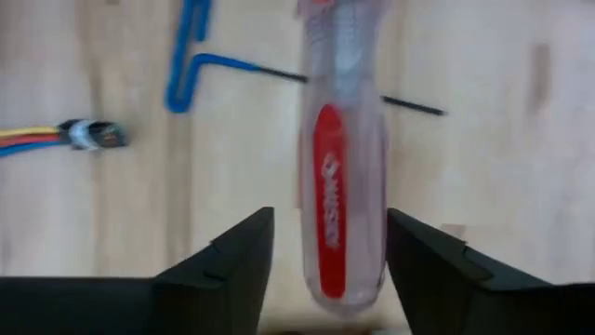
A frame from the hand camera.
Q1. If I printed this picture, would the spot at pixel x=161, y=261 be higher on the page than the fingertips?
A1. No.

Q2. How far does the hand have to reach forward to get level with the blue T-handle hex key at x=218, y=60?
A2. Approximately 10.7 centimeters.

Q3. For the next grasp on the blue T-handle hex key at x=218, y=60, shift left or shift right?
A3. Left.

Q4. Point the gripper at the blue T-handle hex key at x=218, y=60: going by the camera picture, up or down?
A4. Up.

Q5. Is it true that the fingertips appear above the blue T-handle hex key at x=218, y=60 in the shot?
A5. No.

